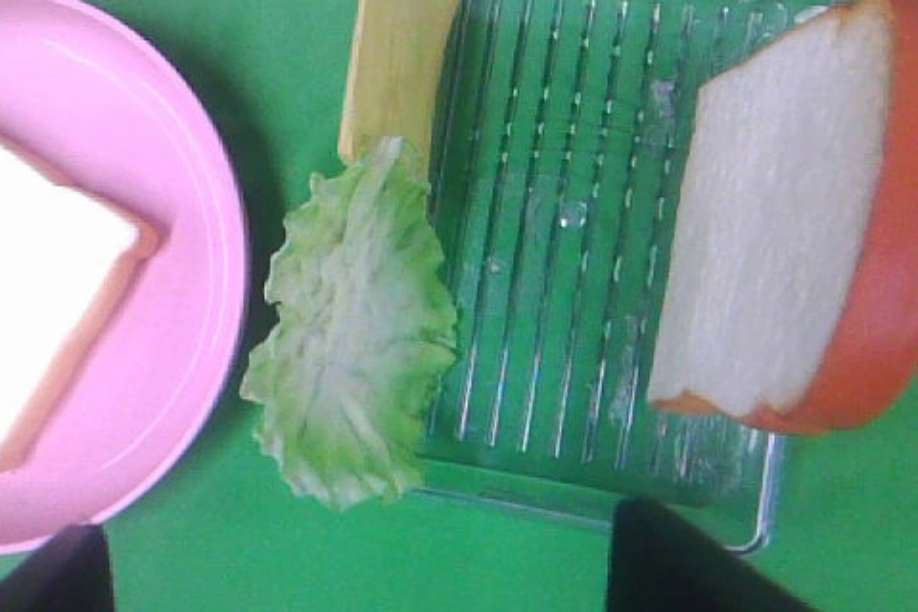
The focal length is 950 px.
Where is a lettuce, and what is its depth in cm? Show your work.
Location: (345, 376)
Opposite edges: (317, 498), (404, 140)
Apparent size = √((404 - 317)² + (498 - 140)²) = 368 px
Physical size ≈ 11.1 cm
Distance from the camera = focal length × physical size / apparent size = 950 × 11.1 / 368 = 28.7 cm
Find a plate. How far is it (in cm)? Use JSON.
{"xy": [29, 60], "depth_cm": 37.7}
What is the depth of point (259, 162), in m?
0.363
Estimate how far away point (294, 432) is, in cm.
26.9
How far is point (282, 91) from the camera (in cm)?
36.3
